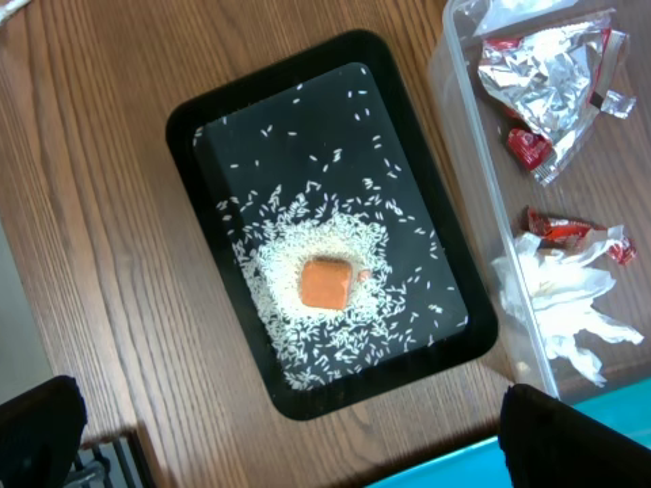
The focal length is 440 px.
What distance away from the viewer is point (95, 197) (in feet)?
1.251

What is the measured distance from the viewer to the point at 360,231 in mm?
379

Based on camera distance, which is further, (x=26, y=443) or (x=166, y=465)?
(x=166, y=465)

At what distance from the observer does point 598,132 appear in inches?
14.89

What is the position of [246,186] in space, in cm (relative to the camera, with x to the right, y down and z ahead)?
(-6.9, -5.0, 37.8)

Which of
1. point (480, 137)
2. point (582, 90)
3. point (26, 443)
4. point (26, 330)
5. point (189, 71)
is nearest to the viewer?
point (26, 443)

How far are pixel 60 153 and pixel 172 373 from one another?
223 millimetres

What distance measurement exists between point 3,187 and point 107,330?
0.535ft

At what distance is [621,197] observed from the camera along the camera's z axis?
0.380 meters

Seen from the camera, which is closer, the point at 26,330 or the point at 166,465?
the point at 166,465

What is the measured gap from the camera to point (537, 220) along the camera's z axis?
0.369 m

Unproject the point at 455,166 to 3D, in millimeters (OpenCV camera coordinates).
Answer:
(107, -65, 376)

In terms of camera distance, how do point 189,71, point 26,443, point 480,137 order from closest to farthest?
point 26,443, point 480,137, point 189,71

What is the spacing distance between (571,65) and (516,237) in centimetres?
13.9

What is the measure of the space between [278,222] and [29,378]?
1.235 m

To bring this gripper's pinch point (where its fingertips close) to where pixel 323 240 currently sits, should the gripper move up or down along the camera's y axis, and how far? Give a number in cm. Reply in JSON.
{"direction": "up", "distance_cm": 3.7}

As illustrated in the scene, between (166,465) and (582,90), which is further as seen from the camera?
(166,465)

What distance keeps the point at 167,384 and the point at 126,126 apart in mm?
234

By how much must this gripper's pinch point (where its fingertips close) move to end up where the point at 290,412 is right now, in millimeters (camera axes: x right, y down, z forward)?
(-23, 113, 287)

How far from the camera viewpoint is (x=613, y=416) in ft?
1.254

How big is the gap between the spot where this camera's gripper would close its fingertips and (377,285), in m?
0.290

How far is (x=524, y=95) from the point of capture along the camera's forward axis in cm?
35.3

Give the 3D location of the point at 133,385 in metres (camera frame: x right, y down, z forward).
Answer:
(-0.175, 0.129, 0.387)

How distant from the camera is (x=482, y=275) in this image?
383 millimetres

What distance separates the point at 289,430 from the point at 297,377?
5.0cm

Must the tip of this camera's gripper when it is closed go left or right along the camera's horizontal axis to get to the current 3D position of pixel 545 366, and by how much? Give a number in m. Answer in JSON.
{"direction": "right", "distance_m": 0.148}

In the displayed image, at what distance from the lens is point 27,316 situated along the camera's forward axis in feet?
3.923
